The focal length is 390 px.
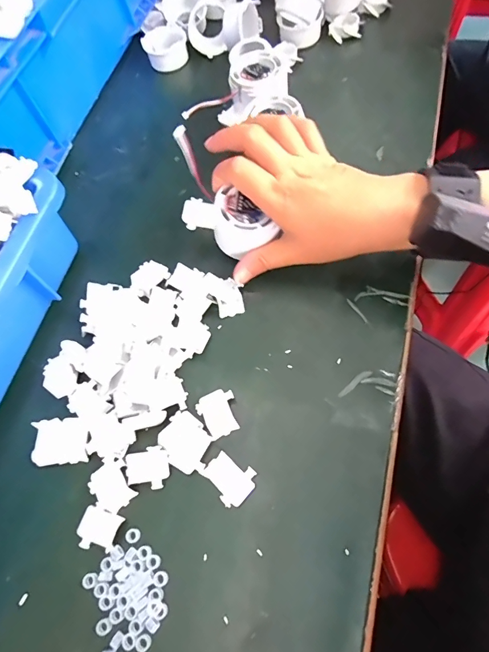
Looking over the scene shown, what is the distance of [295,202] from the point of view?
11.66 inches

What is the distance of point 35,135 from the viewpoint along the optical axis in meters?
0.405

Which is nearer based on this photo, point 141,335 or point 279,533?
point 279,533

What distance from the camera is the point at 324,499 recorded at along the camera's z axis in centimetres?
27.2

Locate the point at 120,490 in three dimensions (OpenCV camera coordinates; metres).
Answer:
(-0.092, 0.122, 0.289)

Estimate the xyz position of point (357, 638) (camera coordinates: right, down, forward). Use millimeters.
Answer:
(68, 189, 237)

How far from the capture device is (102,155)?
45.0 cm

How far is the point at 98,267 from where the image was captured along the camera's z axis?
1.215 ft

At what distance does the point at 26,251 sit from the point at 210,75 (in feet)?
1.119

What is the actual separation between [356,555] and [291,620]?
57 mm

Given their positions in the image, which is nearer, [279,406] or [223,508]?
[223,508]

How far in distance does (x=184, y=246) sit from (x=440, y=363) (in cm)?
32.4

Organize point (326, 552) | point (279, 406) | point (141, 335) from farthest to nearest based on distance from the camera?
point (141, 335)
point (279, 406)
point (326, 552)

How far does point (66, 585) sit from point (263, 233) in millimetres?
292

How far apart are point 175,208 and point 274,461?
9.90 inches

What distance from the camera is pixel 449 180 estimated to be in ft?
0.875

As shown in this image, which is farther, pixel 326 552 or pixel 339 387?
pixel 339 387

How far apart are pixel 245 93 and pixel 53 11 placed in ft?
0.642

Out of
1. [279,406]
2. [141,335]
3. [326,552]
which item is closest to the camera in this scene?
[326,552]

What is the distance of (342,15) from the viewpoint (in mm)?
467

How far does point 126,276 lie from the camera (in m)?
0.366

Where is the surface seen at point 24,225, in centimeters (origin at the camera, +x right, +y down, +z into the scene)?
(-17.0, -7.8, 30.3)

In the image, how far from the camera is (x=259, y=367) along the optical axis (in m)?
0.317
